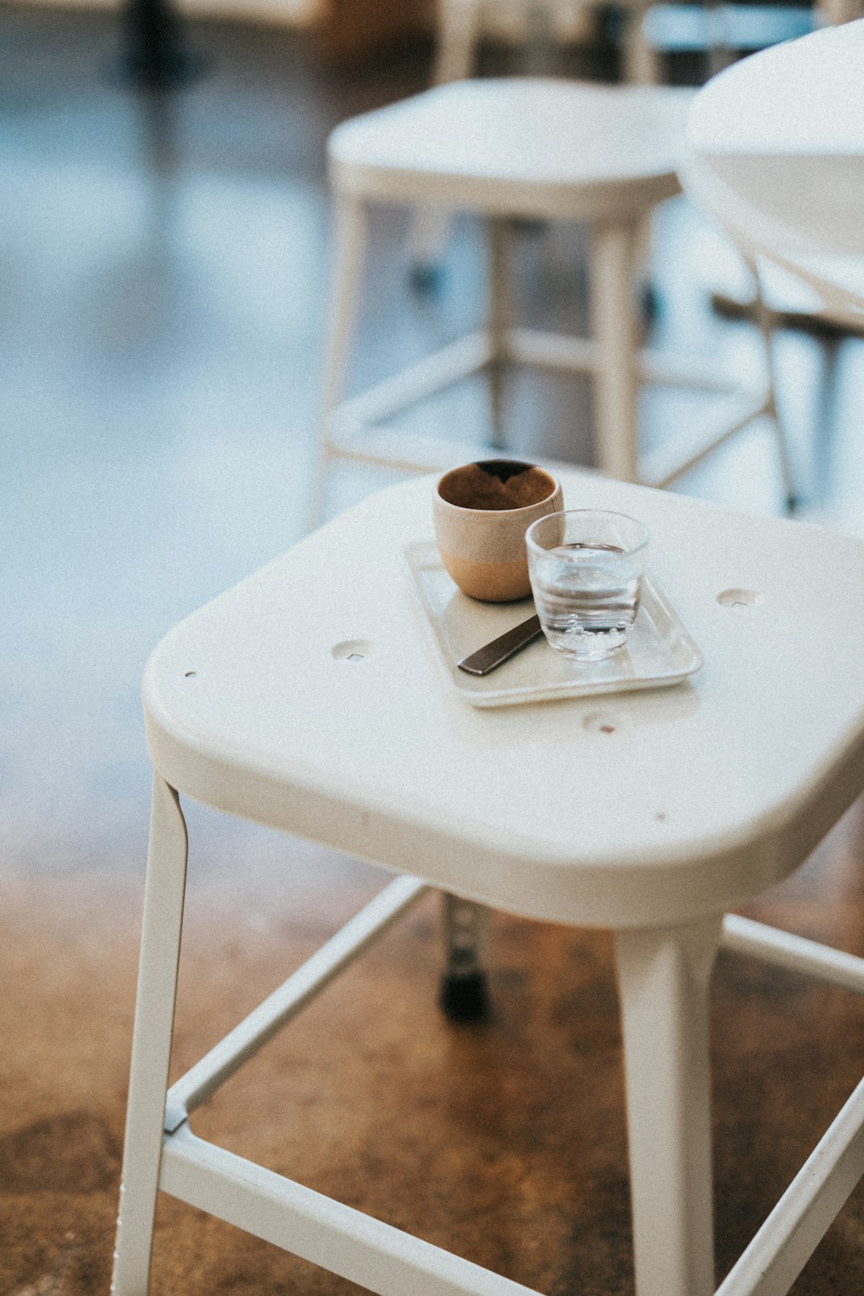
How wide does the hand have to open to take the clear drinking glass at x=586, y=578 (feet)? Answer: 0.2 ft.
